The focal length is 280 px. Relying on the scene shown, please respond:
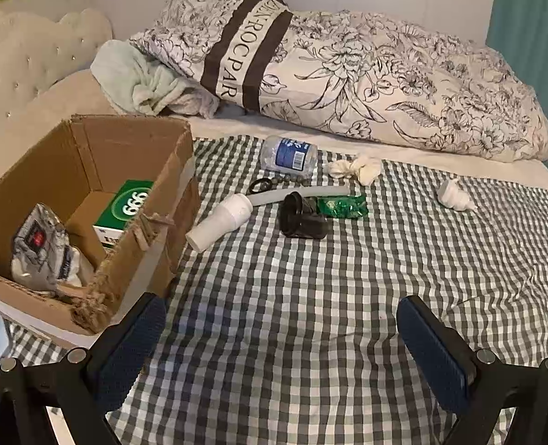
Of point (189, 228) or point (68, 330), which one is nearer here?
point (68, 330)

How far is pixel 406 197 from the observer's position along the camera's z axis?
0.449 m

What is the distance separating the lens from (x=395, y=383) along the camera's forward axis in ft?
0.778

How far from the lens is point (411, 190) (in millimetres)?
462

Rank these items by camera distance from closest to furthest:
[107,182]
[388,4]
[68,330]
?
[68,330], [107,182], [388,4]

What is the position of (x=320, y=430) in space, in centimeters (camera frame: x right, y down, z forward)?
(4.1, 19.0, 20.4)

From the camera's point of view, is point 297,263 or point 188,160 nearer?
point 188,160

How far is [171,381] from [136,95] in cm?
59.1

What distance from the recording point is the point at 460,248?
36.6cm

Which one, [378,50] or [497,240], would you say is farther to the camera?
[378,50]

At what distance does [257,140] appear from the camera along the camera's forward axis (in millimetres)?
556

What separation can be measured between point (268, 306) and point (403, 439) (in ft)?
0.686

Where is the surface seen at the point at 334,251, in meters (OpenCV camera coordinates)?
(0.080, 0.038, 0.365)

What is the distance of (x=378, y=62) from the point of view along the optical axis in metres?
0.522

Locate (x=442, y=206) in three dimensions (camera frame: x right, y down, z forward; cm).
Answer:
(30.0, -2.6, 43.8)

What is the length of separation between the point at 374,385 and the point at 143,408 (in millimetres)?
230

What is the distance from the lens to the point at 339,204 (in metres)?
0.402

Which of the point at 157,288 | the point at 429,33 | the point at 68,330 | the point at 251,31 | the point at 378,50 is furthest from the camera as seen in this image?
the point at 429,33

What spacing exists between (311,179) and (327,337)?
0.928ft

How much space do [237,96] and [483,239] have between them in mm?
543

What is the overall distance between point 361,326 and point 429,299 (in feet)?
0.331

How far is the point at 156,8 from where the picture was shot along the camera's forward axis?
3.459 ft

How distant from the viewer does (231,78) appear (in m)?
0.515
